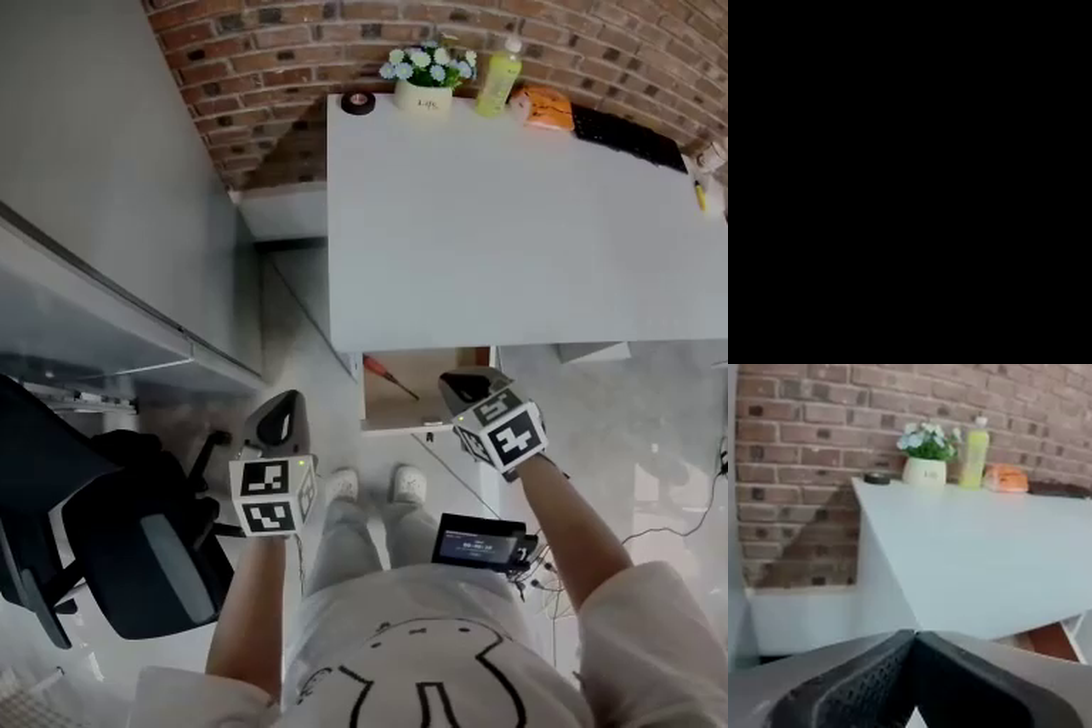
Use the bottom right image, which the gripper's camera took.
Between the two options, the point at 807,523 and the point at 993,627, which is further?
the point at 807,523

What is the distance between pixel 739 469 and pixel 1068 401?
3.890ft

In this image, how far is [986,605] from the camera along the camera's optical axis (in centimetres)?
28.5

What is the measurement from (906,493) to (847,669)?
1.909 feet

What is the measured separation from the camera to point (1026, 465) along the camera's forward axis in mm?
925

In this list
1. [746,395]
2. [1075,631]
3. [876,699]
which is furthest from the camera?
[746,395]

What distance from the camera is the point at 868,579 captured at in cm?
60.5

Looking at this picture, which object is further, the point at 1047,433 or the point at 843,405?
the point at 1047,433

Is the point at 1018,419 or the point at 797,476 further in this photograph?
the point at 1018,419

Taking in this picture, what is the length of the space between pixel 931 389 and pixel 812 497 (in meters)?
0.476

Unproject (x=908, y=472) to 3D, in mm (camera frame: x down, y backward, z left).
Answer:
(-205, -720, 5)

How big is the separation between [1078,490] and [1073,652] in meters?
0.825

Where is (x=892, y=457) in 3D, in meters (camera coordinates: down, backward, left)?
(-0.264, -0.753, 0.052)

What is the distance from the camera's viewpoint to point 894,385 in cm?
65.4

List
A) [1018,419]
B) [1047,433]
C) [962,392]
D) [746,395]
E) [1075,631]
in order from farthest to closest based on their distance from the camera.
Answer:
[1047,433] > [1018,419] > [962,392] > [746,395] > [1075,631]

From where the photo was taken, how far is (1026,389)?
77.9 cm

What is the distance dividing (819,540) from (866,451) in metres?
0.313

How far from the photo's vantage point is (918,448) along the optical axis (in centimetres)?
67.3

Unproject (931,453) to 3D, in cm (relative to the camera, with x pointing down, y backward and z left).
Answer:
(-25.1, -68.7, -5.8)

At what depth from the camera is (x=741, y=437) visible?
591 mm

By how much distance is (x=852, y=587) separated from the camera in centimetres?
90.9

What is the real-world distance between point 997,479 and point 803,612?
30.56 inches

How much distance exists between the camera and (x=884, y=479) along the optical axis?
685 millimetres
